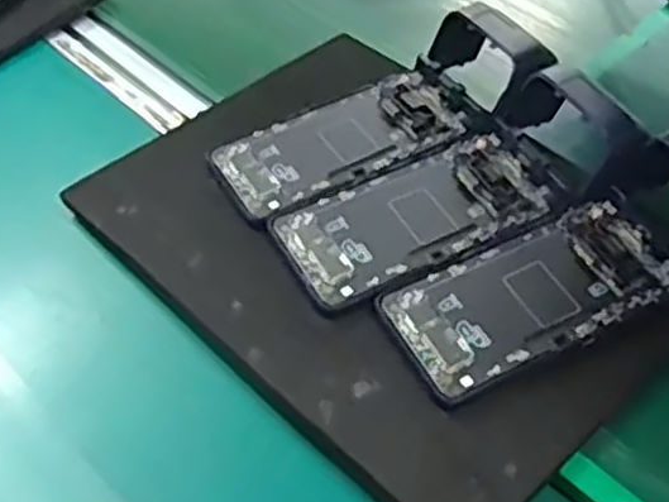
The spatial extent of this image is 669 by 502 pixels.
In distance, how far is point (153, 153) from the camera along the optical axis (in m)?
0.585

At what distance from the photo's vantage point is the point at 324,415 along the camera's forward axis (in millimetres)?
441

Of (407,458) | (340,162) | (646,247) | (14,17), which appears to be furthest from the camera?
(14,17)

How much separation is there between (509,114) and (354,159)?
106 mm

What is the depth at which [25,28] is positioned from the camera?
0.700 meters

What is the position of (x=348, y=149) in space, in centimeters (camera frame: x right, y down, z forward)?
(0.9, -6.4, 55.8)

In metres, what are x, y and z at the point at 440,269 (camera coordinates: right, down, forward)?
(0.059, 0.011, 0.486)

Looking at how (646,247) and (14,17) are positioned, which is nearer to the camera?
(646,247)

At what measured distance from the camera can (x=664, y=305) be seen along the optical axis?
46.5 cm

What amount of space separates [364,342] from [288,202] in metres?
0.110

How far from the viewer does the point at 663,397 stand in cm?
44.1

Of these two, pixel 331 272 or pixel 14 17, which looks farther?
pixel 14 17

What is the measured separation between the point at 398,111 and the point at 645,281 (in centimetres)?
19.9

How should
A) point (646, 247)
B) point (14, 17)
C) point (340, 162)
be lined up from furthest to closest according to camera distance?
1. point (14, 17)
2. point (340, 162)
3. point (646, 247)

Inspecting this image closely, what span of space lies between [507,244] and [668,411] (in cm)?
12.7

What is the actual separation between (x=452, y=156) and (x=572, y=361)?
0.162m

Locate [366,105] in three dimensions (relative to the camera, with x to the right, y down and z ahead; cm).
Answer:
(2.1, -9.7, 58.7)

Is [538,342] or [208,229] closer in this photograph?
[538,342]

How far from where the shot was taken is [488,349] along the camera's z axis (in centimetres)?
44.8

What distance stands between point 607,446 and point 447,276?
12.5 cm

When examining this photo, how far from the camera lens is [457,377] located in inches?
17.26

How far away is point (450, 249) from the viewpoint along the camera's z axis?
0.495 meters

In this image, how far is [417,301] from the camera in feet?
1.545
